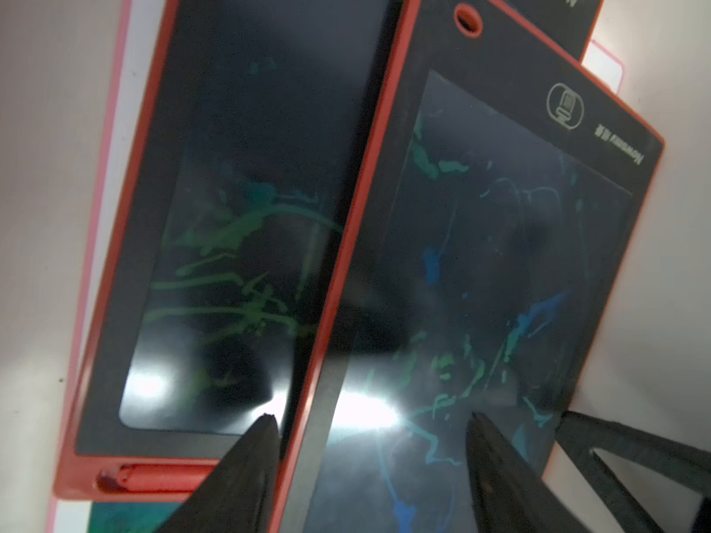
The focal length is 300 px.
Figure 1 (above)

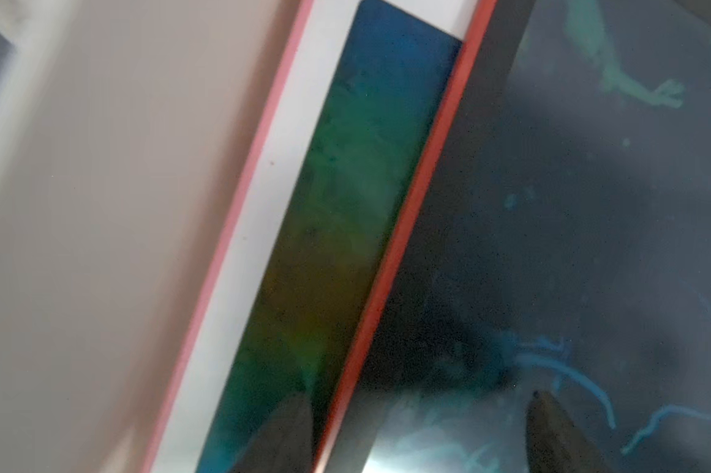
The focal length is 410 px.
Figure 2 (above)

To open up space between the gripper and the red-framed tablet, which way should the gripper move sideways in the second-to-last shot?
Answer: left
